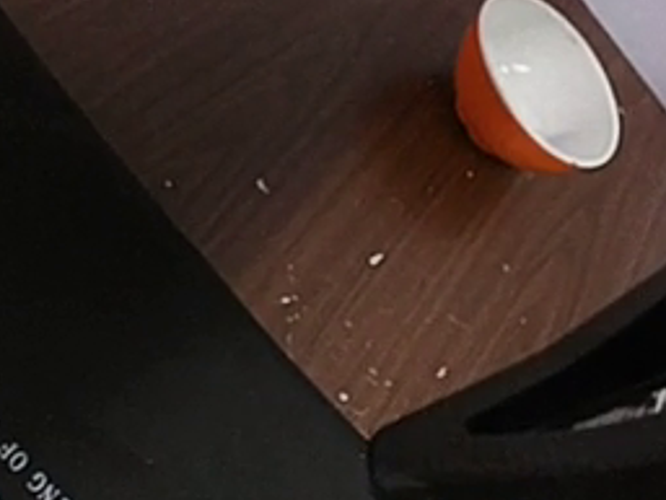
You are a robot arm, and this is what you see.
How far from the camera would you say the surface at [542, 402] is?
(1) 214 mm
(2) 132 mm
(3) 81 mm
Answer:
2
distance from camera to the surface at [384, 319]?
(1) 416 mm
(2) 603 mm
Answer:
1
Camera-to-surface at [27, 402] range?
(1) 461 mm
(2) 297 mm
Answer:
2
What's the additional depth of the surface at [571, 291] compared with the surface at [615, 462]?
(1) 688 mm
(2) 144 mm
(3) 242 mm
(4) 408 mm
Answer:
4
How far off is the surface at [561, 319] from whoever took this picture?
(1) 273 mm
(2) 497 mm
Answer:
2
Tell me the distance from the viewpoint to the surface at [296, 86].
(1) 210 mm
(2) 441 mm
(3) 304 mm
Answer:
2
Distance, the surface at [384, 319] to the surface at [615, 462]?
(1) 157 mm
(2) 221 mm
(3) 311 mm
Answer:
3
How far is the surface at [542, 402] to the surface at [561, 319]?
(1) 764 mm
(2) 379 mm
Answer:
2
